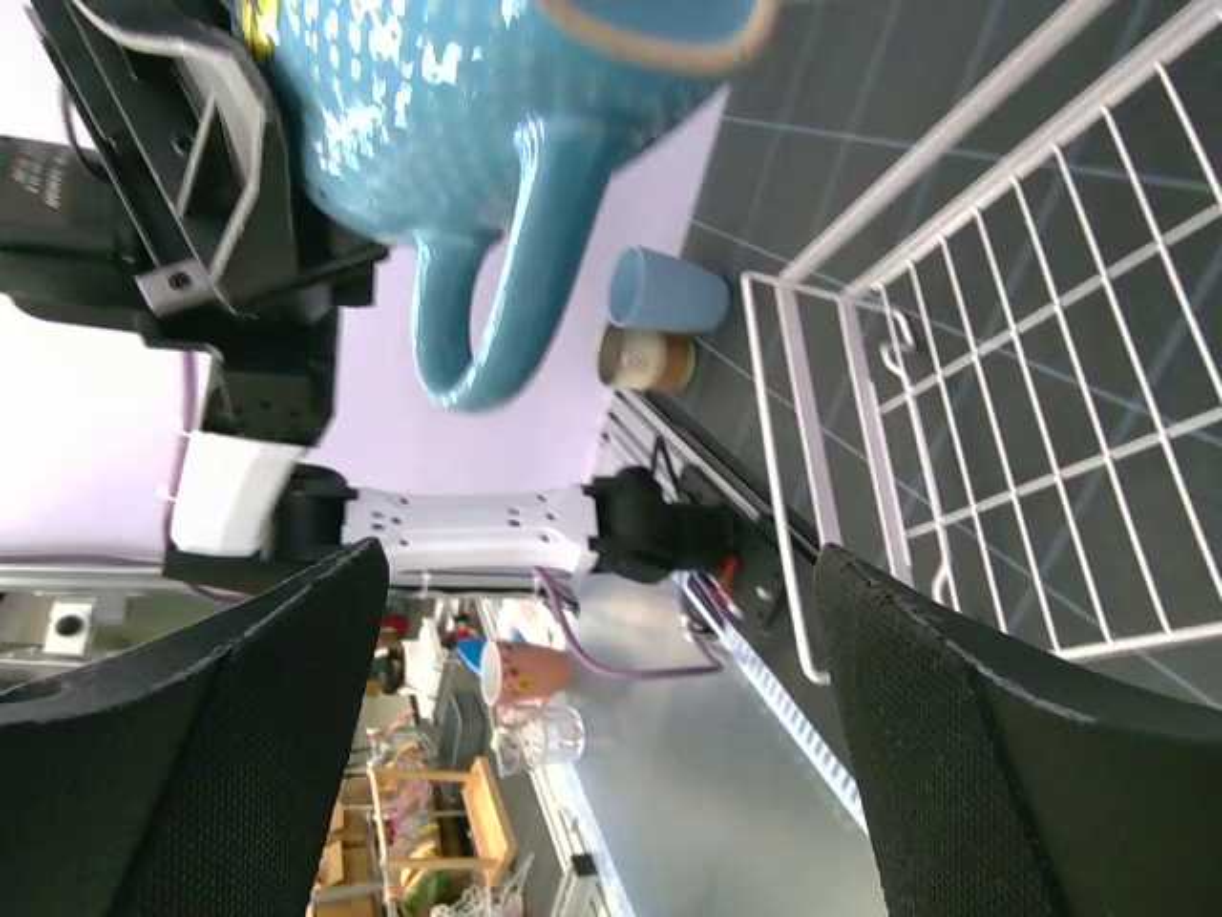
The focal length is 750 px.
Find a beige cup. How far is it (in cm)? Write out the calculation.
Pixel: (646, 362)
Endpoints: (600, 355), (693, 365)
Span in the image = √((693 - 600)² + (365 - 355)²) = 94 px
Actual span ≈ 9.8 cm
Distance = focal length · actual span / span in the image = 750 · 9.8 / 94 = 78.2 cm
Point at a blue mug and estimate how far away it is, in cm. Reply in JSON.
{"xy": [455, 123], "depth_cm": 12.0}
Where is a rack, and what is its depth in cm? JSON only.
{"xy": [1024, 425], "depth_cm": 44.0}
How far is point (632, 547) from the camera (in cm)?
60.9
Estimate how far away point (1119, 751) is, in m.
0.06
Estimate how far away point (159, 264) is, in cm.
21.7
